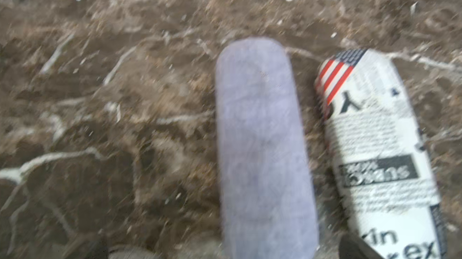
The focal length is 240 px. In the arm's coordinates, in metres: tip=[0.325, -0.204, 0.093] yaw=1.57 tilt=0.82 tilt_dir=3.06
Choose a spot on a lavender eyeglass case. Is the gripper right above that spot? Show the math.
Lavender eyeglass case: pixel (263, 159)
Spot straight below the gripper: (212, 228)
Gap right in the picture ≈ 0.032 m
Gap up in the picture ≈ 0.041 m
Picture right, in the arm's axes = (cos(yaw), sin(yaw)) = (cos(1.57), sin(1.57)) = (0.001, 1.000)
Picture up, in the arm's axes = (-sin(yaw), cos(yaw)) = (-1.000, 0.001)
Move = gap right × picture right + gap up × picture up = 0.032 × (0.001, 1.000) + 0.041 × (-1.000, 0.001) = (-0.041, 0.032) m
New position = tip + move = (0.325, -0.204) + (-0.041, 0.032) = (0.284, -0.172) m
Length of the move = √((-0.041)² + 0.032²) = 0.052 m
Lined up (within 0.02 m)? 0.052 ≥ 0.02, so no
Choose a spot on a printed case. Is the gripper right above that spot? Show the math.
Printed case: pixel (379, 159)
Spot straight below the gripper: (212, 228)
Gap right in the picture ≈ 0.114 m
Gap up in the picture ≈ 0.042 m
Picture right, in the arm's axes = (cos(yaw), sin(yaw)) = (cos(1.57), sin(1.57)) = (0.001, 1.000)
Picture up, in the arm's axes = (-sin(yaw), cos(yaw)) = (-1.000, 0.001)
Move = gap right × picture right + gap up × picture up = 0.114 × (0.001, 1.000) + 0.042 × (-1.000, 0.001) = (-0.042, 0.114) m
New position = tip + move = (0.325, -0.204) + (-0.042, 0.114) = (0.283, -0.090) m
Length of the move = √((-0.042)² + 0.114²) = 0.121 m
Lined up (within 0.02 m)? 0.121 ≥ 0.02, so no
